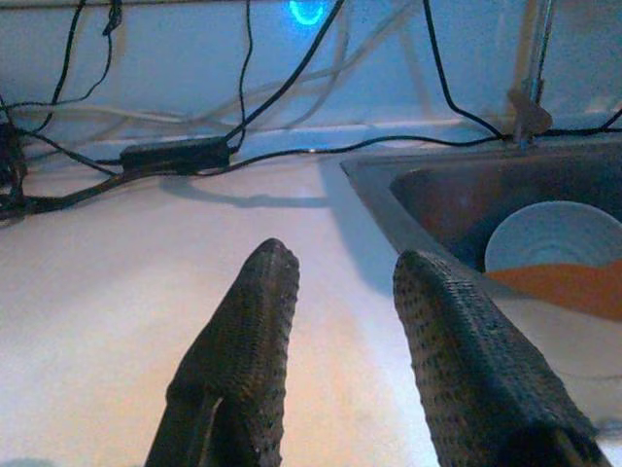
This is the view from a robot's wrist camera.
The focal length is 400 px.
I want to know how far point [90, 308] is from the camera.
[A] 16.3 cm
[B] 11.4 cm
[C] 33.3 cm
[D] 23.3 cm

[D] 23.3 cm

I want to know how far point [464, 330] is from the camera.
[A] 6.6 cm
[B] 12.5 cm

[A] 6.6 cm

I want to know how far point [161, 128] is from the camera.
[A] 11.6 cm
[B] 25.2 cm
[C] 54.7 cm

[C] 54.7 cm

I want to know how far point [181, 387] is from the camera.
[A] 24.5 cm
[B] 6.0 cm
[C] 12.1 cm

[B] 6.0 cm

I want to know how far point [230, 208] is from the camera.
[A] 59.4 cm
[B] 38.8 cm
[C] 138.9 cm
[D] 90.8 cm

[B] 38.8 cm

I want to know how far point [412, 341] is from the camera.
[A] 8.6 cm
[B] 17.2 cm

[A] 8.6 cm

